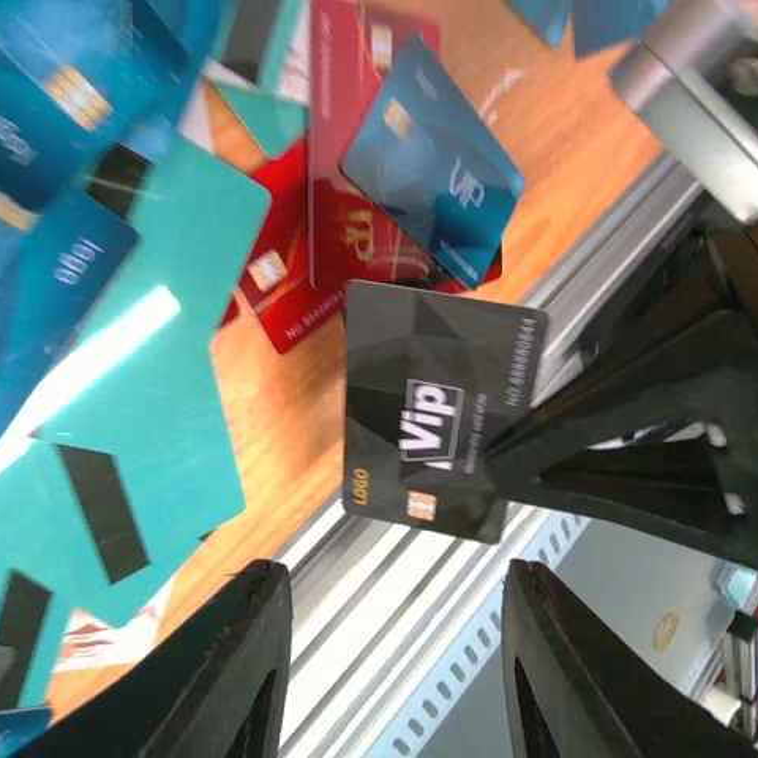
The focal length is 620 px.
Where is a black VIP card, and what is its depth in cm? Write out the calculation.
Location: (441, 367)
Edge pixels: (347, 393), (509, 425)
Size in pixels = √((509 - 347)² + (425 - 393)²) = 165 px
True size ≈ 4.9 cm
Depth = focal length · true size / size in pixels = 620 · 4.9 / 165 = 18.4 cm
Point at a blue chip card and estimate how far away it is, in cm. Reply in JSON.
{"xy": [424, 157], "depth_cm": 21.7}
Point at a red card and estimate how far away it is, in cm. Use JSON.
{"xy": [291, 308], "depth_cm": 19.8}
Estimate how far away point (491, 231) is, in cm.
25.2
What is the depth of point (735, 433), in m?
0.135
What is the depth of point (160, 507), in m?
0.185
